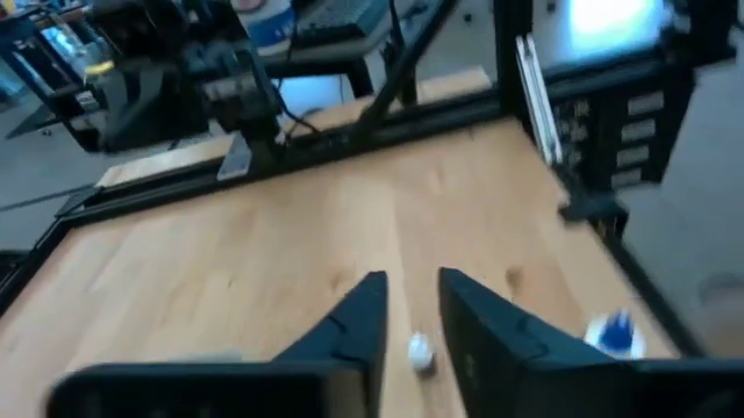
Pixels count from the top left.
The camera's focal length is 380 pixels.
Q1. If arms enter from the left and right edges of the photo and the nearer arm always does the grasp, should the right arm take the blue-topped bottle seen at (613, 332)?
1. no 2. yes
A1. 2.

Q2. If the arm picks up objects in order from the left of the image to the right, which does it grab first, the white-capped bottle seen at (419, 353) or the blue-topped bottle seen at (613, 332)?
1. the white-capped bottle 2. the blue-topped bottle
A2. 1.

